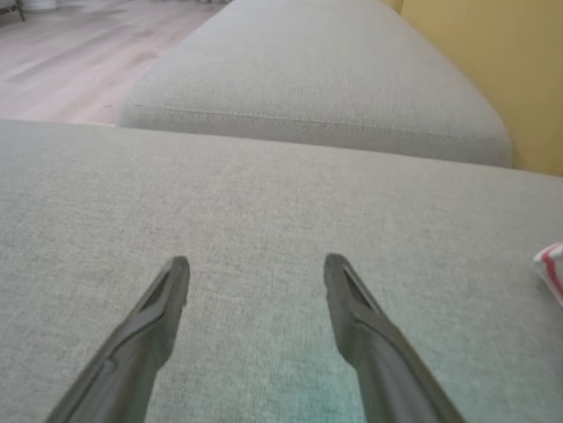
<question>In terms of depth, which comes first from the camera: point (x=404, y=390) or the yellow wall at (x=549, y=56)?</question>
<answer>point (x=404, y=390)</answer>
<question>Which one's nearer, point (x=314, y=105) or point (x=451, y=330)?</question>
<answer>point (x=451, y=330)</answer>
<question>Would point (x=464, y=208) be more than 6 inches from the camera in this shot?</question>
<answer>yep</answer>
<question>Estimate how far from the lens point (x=390, y=71) is. Measure in inches.</question>
<answer>20.5 inches</answer>
<question>Is it more than 4.3 inches from the camera to point (x=77, y=200)?</question>
<answer>yep</answer>
<question>Estimate the camera's range to point (x=540, y=147). Measure in inches.</question>
<answer>18.0 inches</answer>
<question>Can you estimate how far the yellow wall at (x=549, y=56) is from point (x=390, y=71) (inches)?</question>
<answer>7.6 inches</answer>
